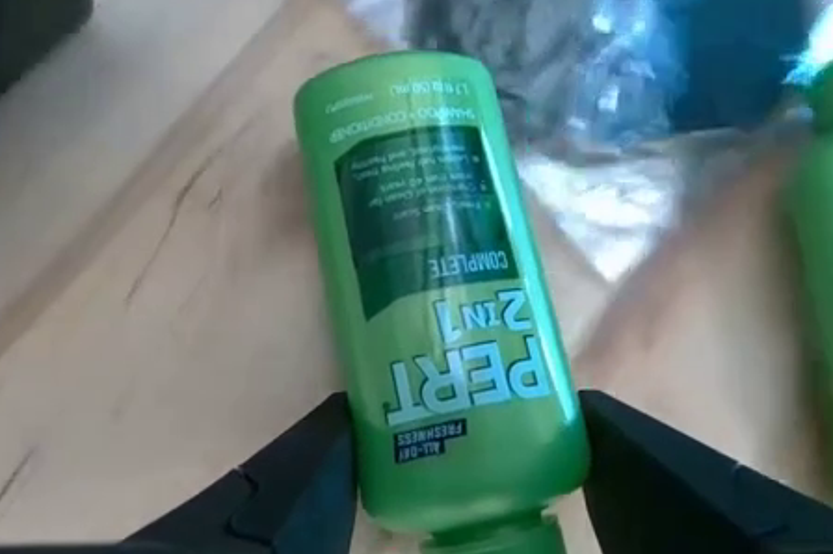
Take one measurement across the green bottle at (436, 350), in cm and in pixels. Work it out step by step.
Physical span ≈ 3.5 cm
Edge pixels: (344, 367), (557, 329)
Span in pixels = √((557 − 344)² + (367 − 329)²) = 216 px
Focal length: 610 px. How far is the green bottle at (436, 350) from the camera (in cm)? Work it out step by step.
Depth = focal length × physical span ÷ span in pixels = 610 × 3.5 ÷ 216 = 9.9 cm
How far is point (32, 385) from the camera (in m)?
0.112
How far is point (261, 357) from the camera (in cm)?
11.8
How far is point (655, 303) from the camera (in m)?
0.132
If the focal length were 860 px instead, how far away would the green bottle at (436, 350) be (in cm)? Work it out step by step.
Depth = focal length × physical span ÷ span in pixels = 860 × 3.5 ÷ 216 = 13.9 cm
